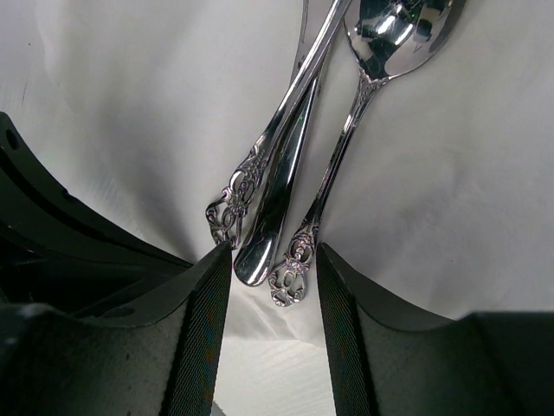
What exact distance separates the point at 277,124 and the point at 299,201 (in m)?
0.034

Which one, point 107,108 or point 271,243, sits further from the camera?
point 107,108

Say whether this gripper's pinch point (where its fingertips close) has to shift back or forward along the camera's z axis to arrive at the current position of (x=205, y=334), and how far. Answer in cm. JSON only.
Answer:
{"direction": "back", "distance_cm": 5.5}

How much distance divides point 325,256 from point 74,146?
0.585 ft

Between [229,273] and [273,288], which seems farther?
[273,288]

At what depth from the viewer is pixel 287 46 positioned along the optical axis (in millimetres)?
124

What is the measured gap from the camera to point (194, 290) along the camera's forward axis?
89mm

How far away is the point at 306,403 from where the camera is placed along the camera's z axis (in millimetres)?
194

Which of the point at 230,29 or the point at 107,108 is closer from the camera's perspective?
the point at 230,29

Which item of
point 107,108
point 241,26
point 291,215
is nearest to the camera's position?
point 241,26

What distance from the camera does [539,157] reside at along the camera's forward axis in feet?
0.329

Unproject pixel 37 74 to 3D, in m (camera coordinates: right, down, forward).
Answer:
(-0.146, -0.081, 0.203)

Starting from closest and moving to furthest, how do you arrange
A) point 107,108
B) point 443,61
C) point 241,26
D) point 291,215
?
1. point 443,61
2. point 241,26
3. point 291,215
4. point 107,108

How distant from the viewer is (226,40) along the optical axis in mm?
135

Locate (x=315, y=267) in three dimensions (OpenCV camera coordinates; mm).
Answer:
(17, 27, 155)

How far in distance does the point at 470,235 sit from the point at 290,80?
8.6 centimetres

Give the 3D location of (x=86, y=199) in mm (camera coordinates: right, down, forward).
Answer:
(-129, -5, 226)

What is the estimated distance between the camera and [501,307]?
0.398 ft

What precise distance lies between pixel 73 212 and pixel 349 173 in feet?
0.372

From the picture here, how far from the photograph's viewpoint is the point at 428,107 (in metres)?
0.109

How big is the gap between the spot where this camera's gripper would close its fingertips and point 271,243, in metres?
0.008

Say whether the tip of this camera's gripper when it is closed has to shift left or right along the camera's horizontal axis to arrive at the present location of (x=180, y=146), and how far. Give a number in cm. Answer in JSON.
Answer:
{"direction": "left", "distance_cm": 4.6}

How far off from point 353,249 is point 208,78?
3.77 inches

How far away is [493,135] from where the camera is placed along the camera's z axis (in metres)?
0.104

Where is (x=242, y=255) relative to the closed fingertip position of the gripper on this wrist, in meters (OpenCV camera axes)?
(-0.015, 0.005, 0.018)

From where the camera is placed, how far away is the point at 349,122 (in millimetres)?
123

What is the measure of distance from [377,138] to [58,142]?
0.670ft
